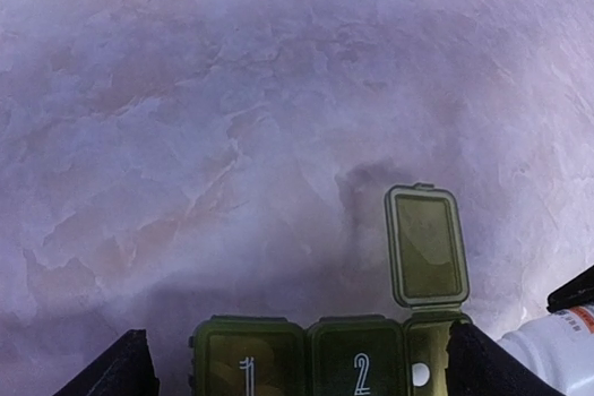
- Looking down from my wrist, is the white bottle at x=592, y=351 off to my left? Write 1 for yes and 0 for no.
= 0
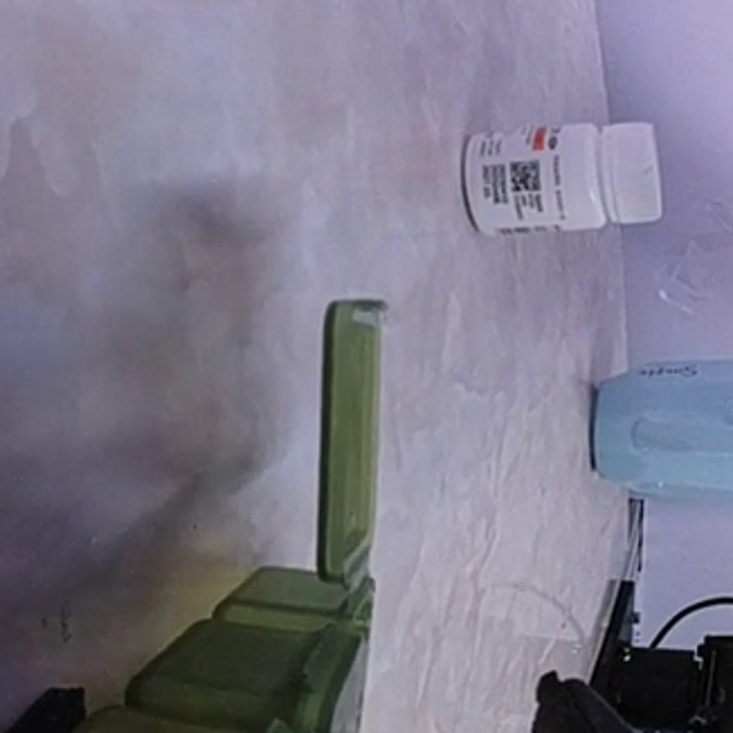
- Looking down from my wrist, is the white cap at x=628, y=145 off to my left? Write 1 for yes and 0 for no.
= 0
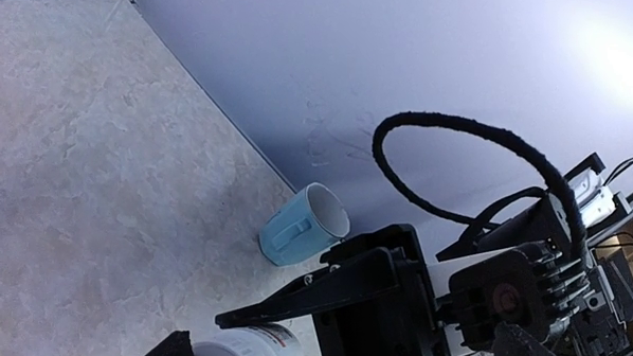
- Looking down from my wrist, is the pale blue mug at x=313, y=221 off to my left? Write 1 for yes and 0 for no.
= 1
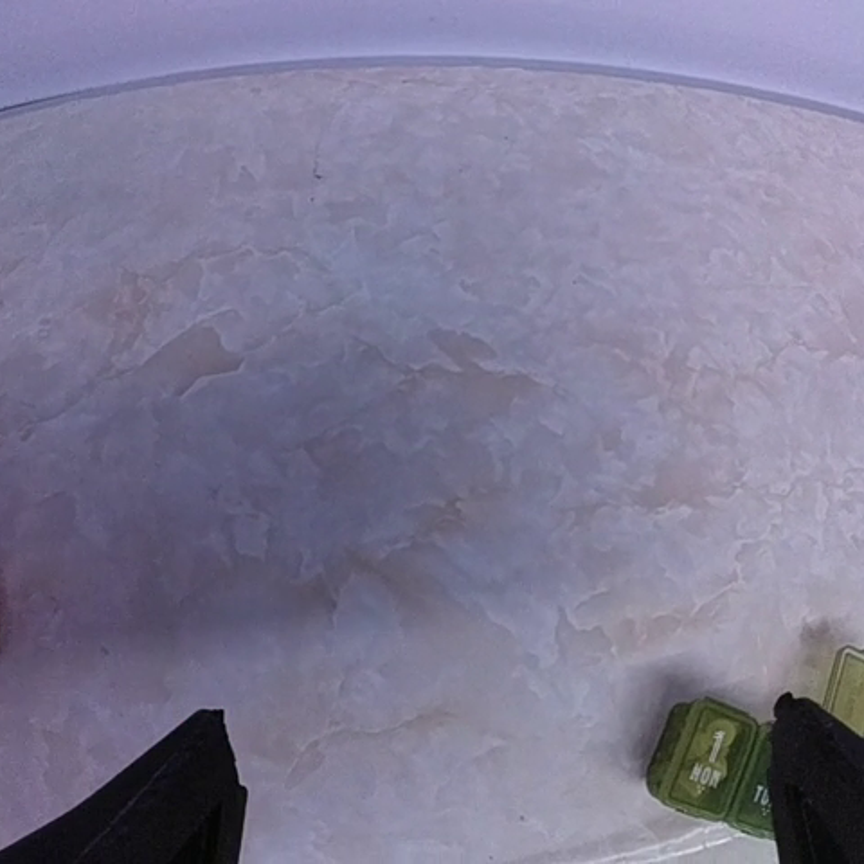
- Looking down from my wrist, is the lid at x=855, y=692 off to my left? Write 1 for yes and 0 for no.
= 0
